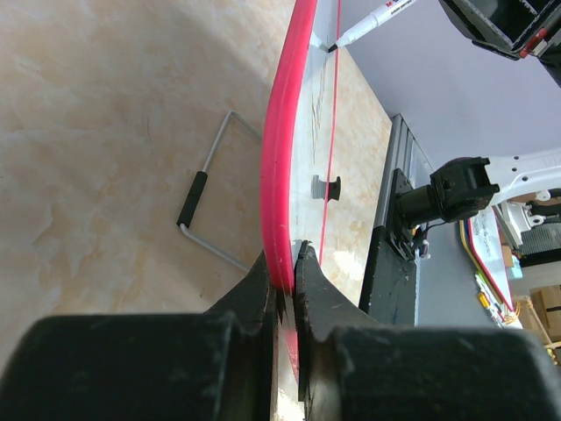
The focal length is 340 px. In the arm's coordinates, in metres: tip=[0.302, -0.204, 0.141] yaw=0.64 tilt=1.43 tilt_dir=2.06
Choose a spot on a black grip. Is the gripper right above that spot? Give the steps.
Black grip: pixel (195, 192)
Going straight down, the gripper lands at: (154, 303)
Gap right in the image ≈ 0.015 m
Gap up in the image ≈ 0.091 m
Image right, in the arm's axes = (cos(yaw), sin(yaw)) = (cos(0.64), sin(0.64)) = (0.802, 0.597)
Image up, in the arm's axes = (-sin(yaw), cos(yaw)) = (-0.597, 0.802)
Move = gap right · image right + gap up · image up = 0.015 · (0.802, 0.597) + 0.091 · (-0.597, 0.802) = (-0.042, 0.082) m
Target = tip + move = (0.302, -0.204) + (-0.042, 0.082) = (0.260, -0.122) m
Length of the move = √((-0.042)² + 0.082²) = 0.092 m
Lined up (within 0.02 m)? 0.092 ≥ 0.02, so no
